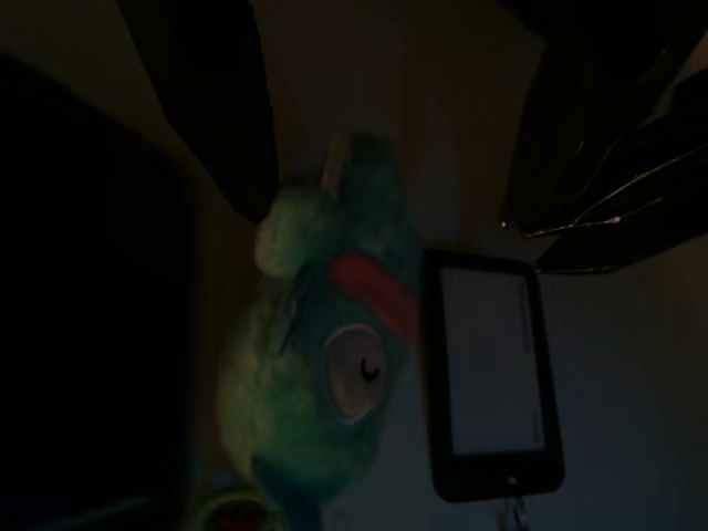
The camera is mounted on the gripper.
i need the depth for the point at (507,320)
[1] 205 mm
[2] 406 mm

1

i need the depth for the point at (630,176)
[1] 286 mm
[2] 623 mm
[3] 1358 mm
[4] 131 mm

4

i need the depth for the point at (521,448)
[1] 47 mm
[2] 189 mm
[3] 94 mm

2

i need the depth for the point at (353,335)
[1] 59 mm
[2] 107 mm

2

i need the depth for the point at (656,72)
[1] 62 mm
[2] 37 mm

1

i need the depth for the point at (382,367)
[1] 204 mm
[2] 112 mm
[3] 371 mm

2

